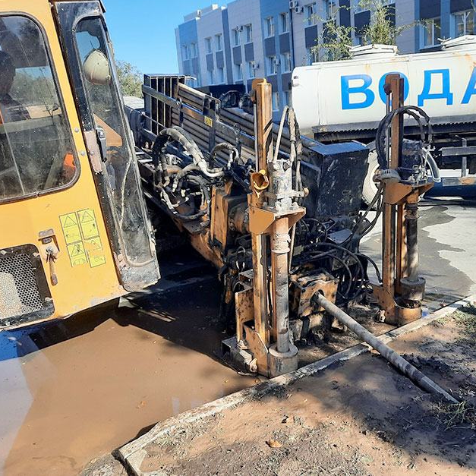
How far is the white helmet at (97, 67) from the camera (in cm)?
348.0
